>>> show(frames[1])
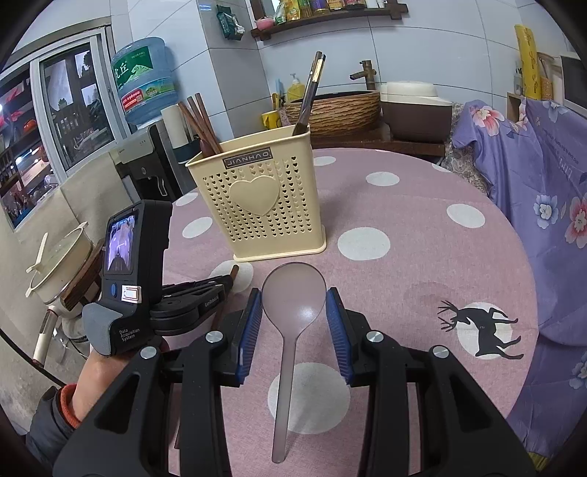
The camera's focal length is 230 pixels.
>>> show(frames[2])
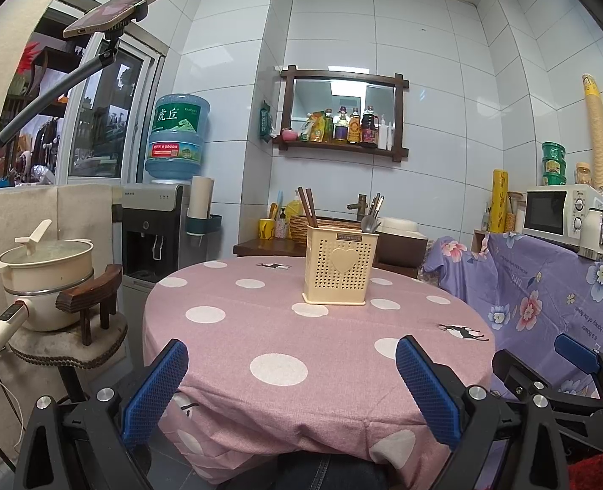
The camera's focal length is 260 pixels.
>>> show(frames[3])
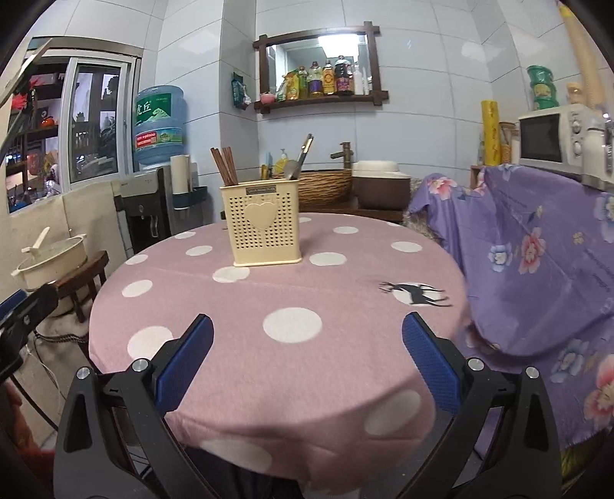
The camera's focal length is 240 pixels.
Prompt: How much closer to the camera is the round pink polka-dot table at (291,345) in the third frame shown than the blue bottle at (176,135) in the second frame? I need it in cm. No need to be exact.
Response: 68 cm

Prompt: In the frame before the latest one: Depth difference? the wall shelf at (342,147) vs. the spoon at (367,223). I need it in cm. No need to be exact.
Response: Approximately 81 cm

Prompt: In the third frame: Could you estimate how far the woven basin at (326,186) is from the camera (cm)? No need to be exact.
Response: Approximately 95 cm

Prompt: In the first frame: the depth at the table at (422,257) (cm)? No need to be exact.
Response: Approximately 25 cm

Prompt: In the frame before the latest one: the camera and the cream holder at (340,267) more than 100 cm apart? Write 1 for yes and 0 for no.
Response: 0

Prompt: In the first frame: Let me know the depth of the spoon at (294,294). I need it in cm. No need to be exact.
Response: Approximately 13 cm

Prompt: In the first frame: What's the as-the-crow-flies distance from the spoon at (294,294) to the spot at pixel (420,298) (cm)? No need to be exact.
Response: Approximately 16 cm

